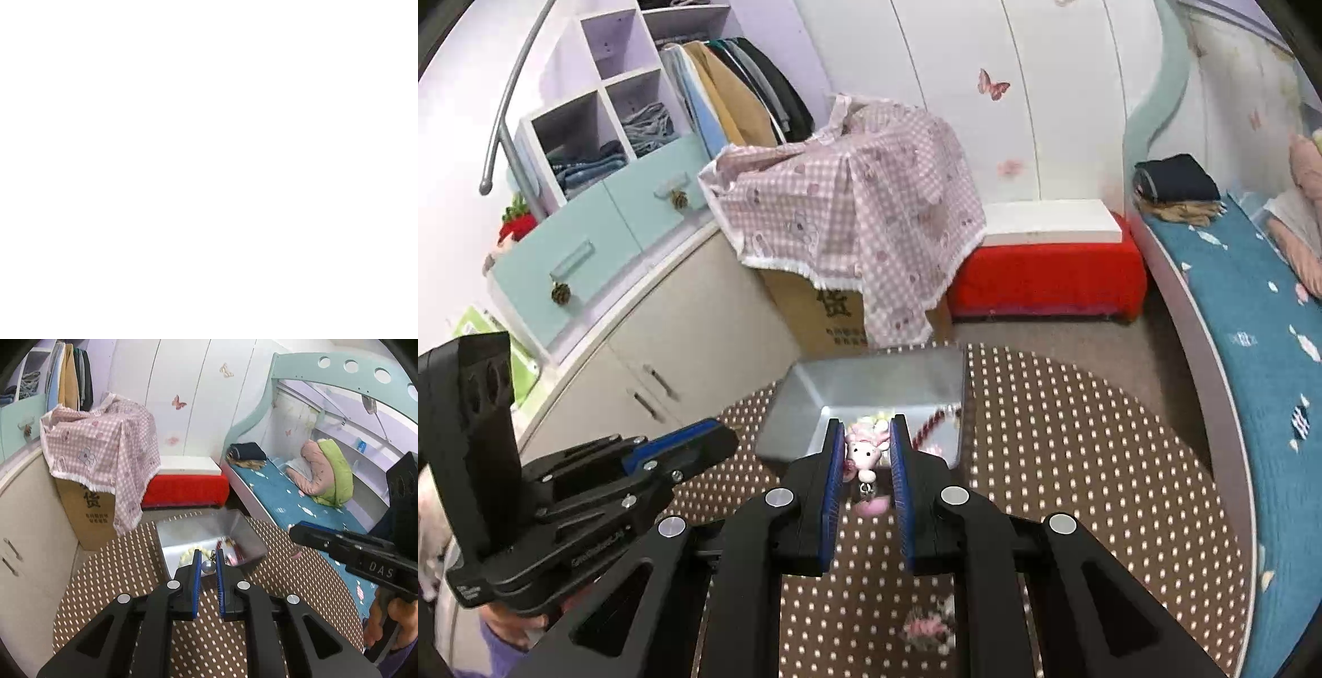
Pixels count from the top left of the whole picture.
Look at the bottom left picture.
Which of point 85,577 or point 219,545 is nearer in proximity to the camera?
point 85,577

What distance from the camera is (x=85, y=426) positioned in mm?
452

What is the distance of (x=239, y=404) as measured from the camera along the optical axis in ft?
4.08

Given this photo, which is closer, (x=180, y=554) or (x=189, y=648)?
(x=189, y=648)

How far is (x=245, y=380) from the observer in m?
1.08

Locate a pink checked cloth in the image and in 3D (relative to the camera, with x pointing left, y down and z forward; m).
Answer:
(104, 451), at (0.426, -0.253, 0.520)

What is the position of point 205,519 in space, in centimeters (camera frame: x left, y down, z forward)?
(0.7, 1.0, 25.6)

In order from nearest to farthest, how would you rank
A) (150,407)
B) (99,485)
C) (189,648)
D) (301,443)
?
(189,648) → (99,485) → (150,407) → (301,443)

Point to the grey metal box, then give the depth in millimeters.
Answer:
[243,532], 272 millimeters

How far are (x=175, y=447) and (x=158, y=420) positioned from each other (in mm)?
314

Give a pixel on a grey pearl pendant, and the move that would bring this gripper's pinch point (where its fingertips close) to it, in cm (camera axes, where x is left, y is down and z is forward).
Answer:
[207, 566], offset (0.1, 1.0, 0.0)

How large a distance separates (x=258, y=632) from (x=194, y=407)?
1.49m

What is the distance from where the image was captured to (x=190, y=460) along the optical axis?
1371mm

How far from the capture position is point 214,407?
1.21 meters

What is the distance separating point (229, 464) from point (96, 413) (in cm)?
121.0

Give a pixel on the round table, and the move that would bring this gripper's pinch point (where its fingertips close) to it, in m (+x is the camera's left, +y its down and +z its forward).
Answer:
(104,581), offset (0.160, 0.070, 0.063)

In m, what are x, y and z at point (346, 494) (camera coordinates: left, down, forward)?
(-1.250, -0.179, 1.084)

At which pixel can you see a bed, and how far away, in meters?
(301,506), 1.088 meters

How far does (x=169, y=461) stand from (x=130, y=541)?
44.76 inches

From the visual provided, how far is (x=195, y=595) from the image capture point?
0.08 m

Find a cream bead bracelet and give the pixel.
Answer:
(187, 555)

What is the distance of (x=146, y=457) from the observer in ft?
3.19

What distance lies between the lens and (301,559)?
0.30 m
